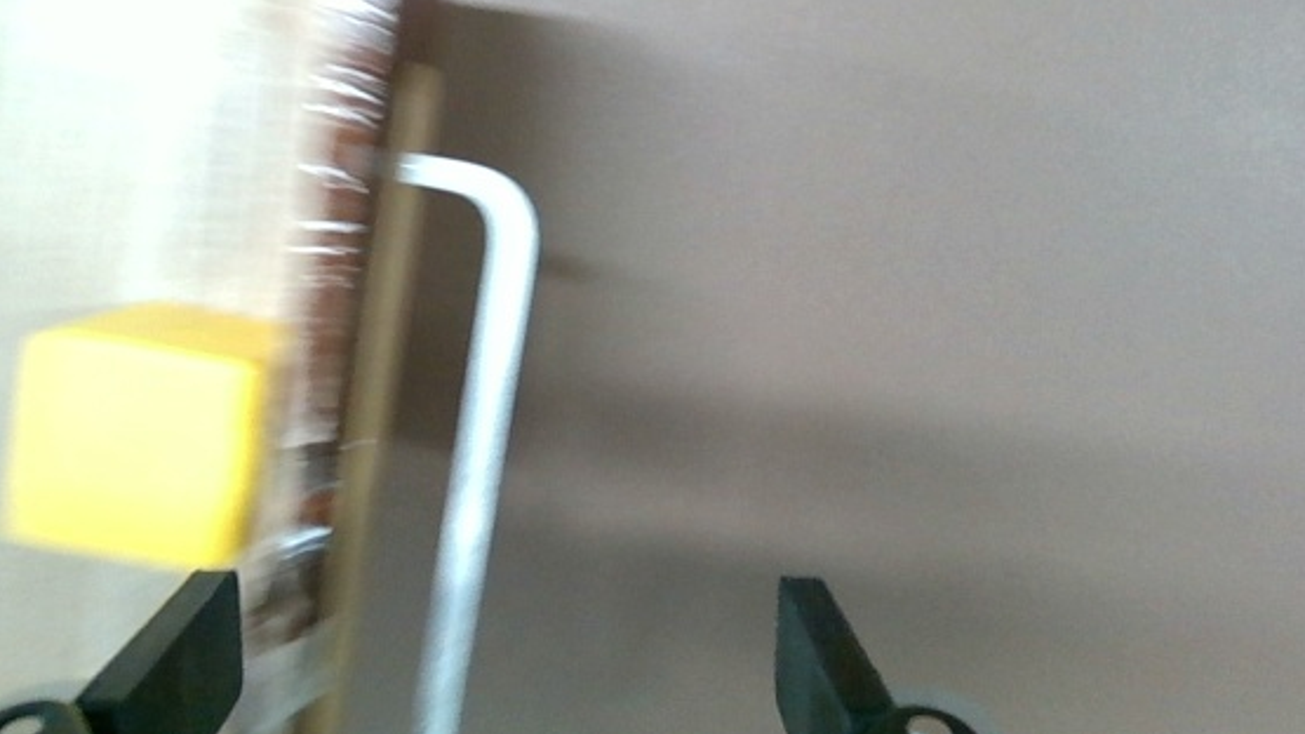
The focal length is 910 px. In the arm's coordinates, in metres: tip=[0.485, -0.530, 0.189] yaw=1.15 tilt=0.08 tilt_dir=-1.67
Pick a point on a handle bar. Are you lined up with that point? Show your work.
Handle bar: at (480, 452)
Spot straight below the gripper: (580, 352)
Gap right in the image ≈ -0.018 m
Gap up in the image ≈ 0.002 m
Image right, in the arm's axes = (cos(yaw), sin(yaw)) = (cos(1.15), sin(1.15)) = (0.408, 0.913)
Image up, in the arm's axes = (-sin(yaw), cos(yaw)) = (-0.913, 0.408)
Move = gap right × image right + gap up × image up = -0.018 × (0.408, 0.913) + 0.002 × (-0.913, 0.408) = (-0.009, -0.016) m
New position = tip + move = (0.485, -0.530) + (-0.009, -0.016) = (0.476, -0.546) m
Length of the move = √((-0.009)² + (-0.016)²) = 0.018 m
Lined up (within 0.02 m)? 0.018 < 0.02, so yes
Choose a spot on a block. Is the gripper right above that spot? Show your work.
Block: at (135, 429)
Spot straight below the gripper: (580, 352)
Gap right in the image ≈ -0.090 m
Gap up in the image ≈ 0.020 m, after correcting for the viewing angle (in raw pixels, the point is below the landing spot)
Image right, in the arm's axes = (cos(yaw), sin(yaw)) = (cos(1.15), sin(1.15)) = (0.408, 0.913)
Image up, in the arm's axes = (-sin(yaw), cos(yaw)) = (-0.913, 0.408)
Move = gap right × image right + gap up × image up = -0.090 × (0.408, 0.913) + 0.020 × (-0.913, 0.408) = (-0.055, -0.074) m
New position = tip + move = (0.485, -0.530) + (-0.055, -0.074) = (0.430, -0.604) m
Length of the move = √((-0.055)² + (-0.074)²) = 0.092 m
Lined up (within 0.02 m)? 0.092 ≥ 0.02, so no
